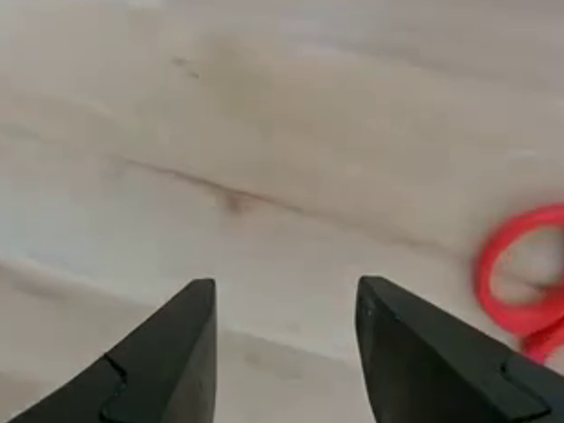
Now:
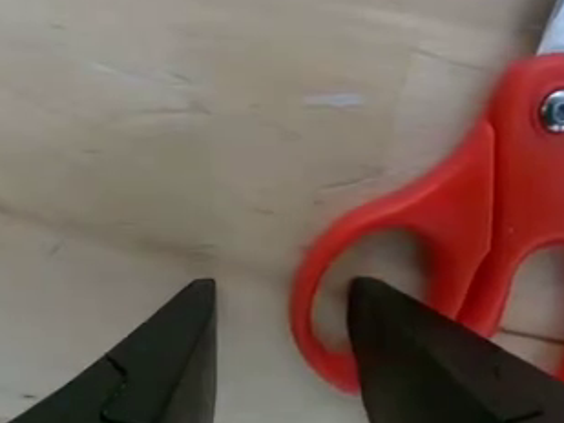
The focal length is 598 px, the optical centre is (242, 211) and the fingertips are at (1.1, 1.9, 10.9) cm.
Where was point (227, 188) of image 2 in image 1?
[441, 200]
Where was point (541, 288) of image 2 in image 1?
out of view
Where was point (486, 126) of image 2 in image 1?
out of view
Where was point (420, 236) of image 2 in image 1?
out of view
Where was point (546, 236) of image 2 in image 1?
out of view
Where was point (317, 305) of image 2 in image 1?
[493, 277]
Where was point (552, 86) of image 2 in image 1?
out of view
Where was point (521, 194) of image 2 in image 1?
out of view
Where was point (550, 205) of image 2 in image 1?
out of view
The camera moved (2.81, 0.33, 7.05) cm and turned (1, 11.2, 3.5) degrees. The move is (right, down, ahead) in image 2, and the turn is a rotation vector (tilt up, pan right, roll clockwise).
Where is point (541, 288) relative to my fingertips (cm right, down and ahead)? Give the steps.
In image 1: out of view, so can't triangulate
Estimated depth ≈ 11.4 cm
Right of the camera = (x - centre x) · depth / focal length = (541 - 242) · 11.4 / 598 = 5.7 cm
Down from the camera = (y - centre y) · depth / focal length = (288 - 211) · 11.4 / 598 = 1.5 cm
Offset = (right, down, depth) - fingertips = (5.7, 1.5, 11.4) - (1.1, 1.9, 10.9) = (4.6, -0.4, 0.5) cm
Between the fingers? maybe
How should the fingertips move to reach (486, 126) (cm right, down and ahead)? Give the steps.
In image 1: out of view, so can't triangulate
Estimated depth ≈ 10.0 cm
Right of the camera = (x - centre x) · depth / focal length = (486 - 242) · 10.0 / 598 = 4.1 cm
Down from the camera = (y - centre y) · depth / focal length = (126 - 211) · 10.0 / 598 = -1.4 cm
Offset = (right, down, depth) - fingertips = (4.1, -1.4, 10.0) - (1.1, 1.9, 10.9) = (3.0, -3.3, -0.9) cm
Between the fingers? no
